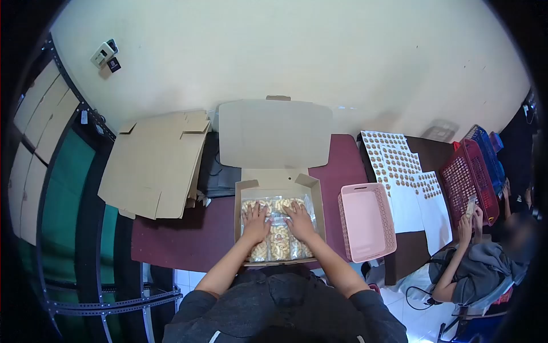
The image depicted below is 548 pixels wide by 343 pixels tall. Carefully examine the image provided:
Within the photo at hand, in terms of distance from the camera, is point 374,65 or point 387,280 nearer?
point 387,280

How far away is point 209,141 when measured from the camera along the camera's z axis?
832 millimetres

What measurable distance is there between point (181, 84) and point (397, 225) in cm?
118.6

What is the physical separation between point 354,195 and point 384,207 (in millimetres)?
177

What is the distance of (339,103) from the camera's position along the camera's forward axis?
2.374 feet

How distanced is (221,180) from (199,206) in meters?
0.154

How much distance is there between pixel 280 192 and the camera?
758 millimetres

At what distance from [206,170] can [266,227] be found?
1.266ft

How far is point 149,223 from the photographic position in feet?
2.110

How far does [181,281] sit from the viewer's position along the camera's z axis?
3.658 ft

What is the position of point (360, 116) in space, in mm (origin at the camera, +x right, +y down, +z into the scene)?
(405, -279, 744)

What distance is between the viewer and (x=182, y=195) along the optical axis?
1.569 feet

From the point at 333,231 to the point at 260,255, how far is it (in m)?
0.335

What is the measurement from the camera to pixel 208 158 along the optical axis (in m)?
0.777

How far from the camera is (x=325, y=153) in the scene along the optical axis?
2.589ft

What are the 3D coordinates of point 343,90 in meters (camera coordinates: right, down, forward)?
(0.307, -0.390, 0.705)

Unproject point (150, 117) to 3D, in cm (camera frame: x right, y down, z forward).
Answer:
(-58.8, -26.2, 62.6)

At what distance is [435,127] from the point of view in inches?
34.07

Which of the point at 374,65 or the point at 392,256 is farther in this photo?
the point at 374,65

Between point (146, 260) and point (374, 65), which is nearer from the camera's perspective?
point (146, 260)

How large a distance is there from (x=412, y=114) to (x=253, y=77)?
0.905 m
